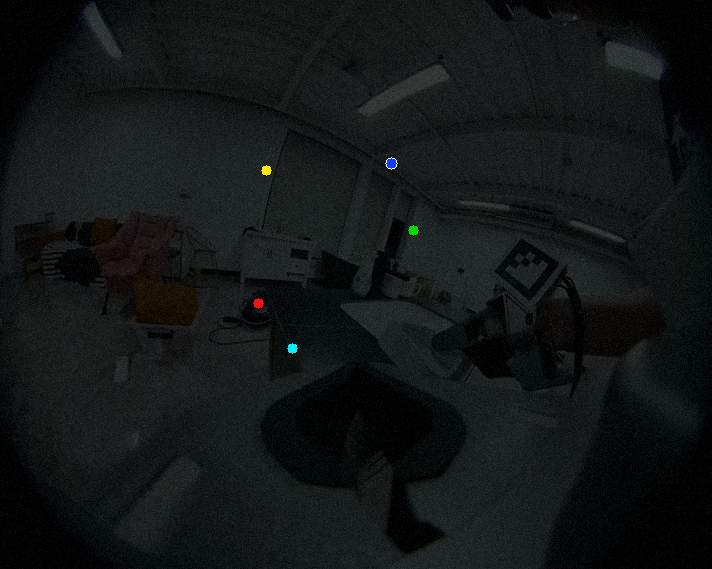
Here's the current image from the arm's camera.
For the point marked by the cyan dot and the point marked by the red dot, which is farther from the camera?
the point marked by the red dot

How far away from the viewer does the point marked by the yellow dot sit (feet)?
7 ft

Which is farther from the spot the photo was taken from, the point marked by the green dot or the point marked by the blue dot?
the point marked by the green dot

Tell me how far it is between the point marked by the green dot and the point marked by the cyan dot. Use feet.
15 ft

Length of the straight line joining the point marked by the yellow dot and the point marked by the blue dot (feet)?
8 ft

